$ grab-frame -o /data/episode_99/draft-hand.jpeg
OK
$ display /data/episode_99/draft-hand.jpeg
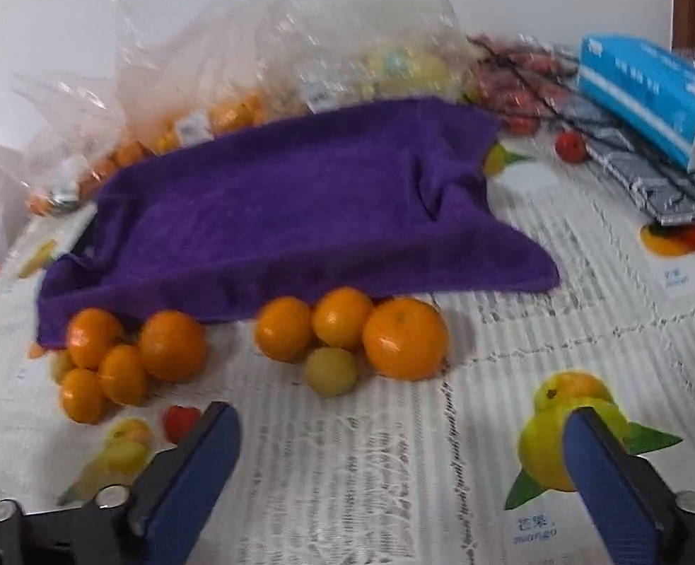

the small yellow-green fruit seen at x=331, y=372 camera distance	21.0 centimeters
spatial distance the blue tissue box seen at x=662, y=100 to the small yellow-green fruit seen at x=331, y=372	31.2 centimeters
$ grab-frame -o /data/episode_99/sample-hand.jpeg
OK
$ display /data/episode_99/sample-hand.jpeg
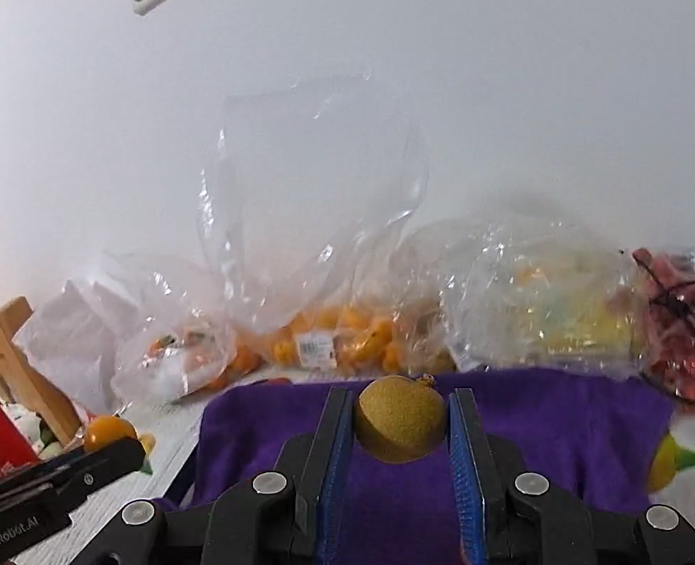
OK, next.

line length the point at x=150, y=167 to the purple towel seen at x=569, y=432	59.9 centimeters
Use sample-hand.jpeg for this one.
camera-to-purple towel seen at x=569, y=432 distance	27.3 centimeters
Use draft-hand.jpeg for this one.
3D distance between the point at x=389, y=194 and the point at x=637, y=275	18.4 centimeters
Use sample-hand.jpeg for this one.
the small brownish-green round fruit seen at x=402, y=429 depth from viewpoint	10.5 centimeters
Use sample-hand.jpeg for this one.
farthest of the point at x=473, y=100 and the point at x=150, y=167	the point at x=150, y=167
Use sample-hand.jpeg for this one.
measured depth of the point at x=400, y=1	37.9 centimeters
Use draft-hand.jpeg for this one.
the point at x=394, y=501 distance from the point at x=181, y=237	27.8 centimeters
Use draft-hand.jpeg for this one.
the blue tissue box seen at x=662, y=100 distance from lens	25.0 centimeters
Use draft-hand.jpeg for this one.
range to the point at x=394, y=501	16.8 centimeters
